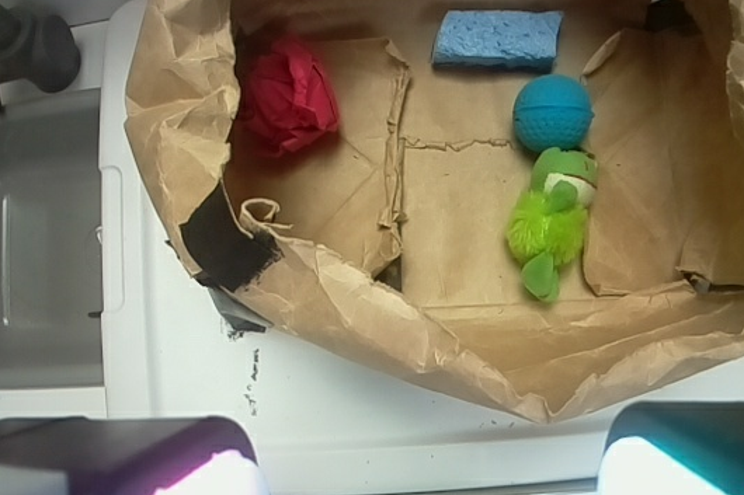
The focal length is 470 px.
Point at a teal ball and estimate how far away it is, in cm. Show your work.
Pixel: (555, 112)
Edge pixels: (513, 116), (591, 108)
Size in pixels = sqrt((591 - 513)^2 + (116 - 108)^2) = 78 px
Real size ≈ 3.9 cm
Distance = focal length * real size / size in pixels = 470 * 3.9 / 78 = 23.5 cm
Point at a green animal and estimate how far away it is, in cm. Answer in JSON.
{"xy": [549, 220], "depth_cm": 22.3}
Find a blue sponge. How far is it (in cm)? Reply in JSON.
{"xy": [496, 39], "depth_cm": 24.0}
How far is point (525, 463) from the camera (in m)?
0.25
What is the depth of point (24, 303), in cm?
28.6
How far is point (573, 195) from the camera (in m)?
0.22
